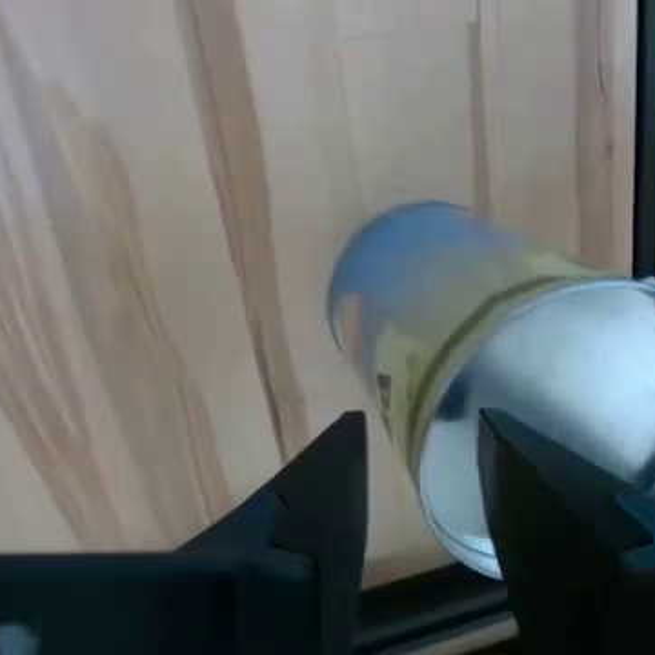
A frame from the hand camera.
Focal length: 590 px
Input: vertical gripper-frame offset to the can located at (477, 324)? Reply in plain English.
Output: Estimate: 0.8 inches up.
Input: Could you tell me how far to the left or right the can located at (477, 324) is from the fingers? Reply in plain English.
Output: 0.4 inches right, roughly.
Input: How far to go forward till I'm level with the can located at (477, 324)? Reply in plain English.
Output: Roughly 0.3 inches.
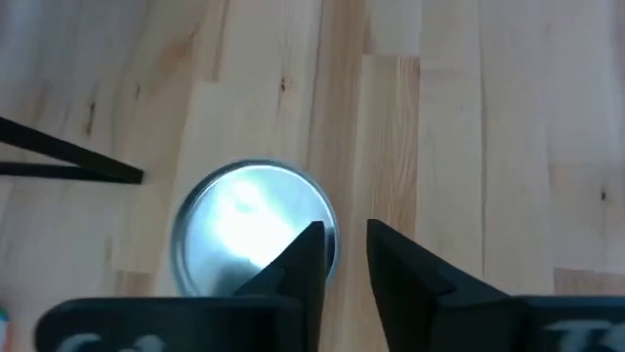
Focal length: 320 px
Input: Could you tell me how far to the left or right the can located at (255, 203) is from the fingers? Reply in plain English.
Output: 2.1 inches left, roughly.
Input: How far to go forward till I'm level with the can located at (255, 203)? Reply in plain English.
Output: Roughly 4.3 inches.
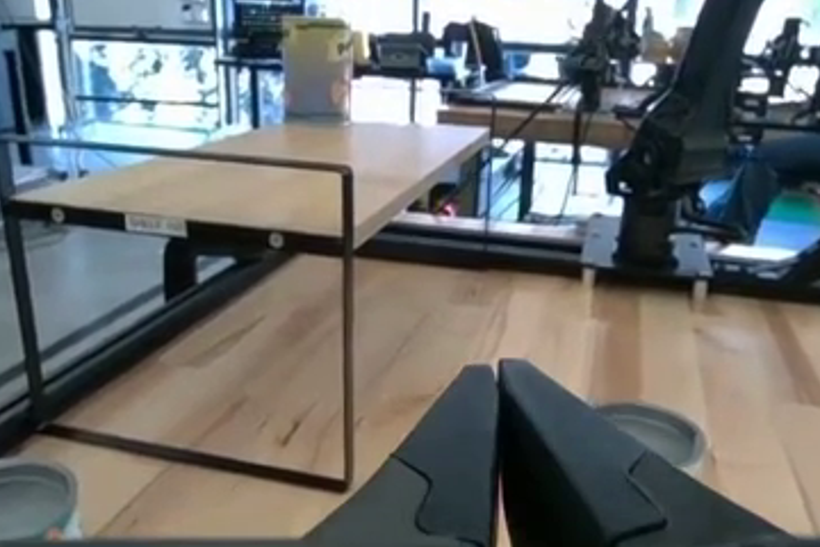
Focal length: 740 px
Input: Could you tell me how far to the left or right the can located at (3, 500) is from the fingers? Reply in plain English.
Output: 7.5 inches left, roughly.
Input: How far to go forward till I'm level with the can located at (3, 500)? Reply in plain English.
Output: Roughly 6.5 inches.
